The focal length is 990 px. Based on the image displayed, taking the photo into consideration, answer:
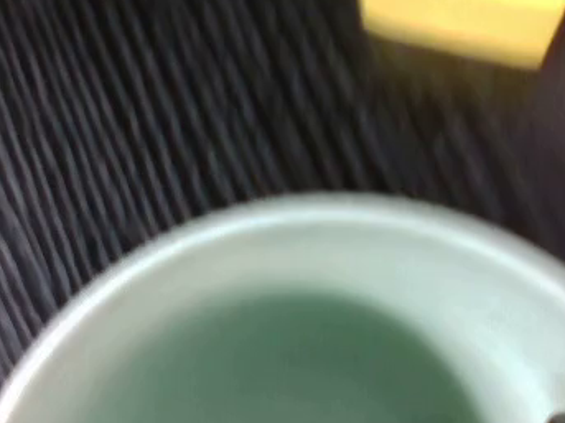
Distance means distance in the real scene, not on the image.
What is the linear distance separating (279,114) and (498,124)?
46 mm

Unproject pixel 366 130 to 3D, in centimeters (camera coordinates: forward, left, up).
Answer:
(21.5, -1.8, 1.7)

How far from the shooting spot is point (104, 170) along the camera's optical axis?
0.725 feet

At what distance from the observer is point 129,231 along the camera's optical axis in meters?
0.22

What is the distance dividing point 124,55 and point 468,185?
8.1cm

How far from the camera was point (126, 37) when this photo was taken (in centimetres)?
22.4

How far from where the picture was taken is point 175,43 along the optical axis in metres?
0.22

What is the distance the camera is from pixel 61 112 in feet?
0.73

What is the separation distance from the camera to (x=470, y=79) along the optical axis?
21.3cm

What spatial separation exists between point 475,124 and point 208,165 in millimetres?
58

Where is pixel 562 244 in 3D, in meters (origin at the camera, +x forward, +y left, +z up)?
(0.207, -0.057, -0.007)

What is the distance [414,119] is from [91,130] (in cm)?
7.2

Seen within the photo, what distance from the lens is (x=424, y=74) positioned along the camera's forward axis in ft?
0.70

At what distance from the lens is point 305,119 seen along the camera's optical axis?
217 millimetres

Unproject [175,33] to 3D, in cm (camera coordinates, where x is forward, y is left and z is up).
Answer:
(22.3, 2.4, 4.0)

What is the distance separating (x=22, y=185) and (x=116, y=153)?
23 mm

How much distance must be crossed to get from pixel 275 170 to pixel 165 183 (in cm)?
2.5

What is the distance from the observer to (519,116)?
211mm
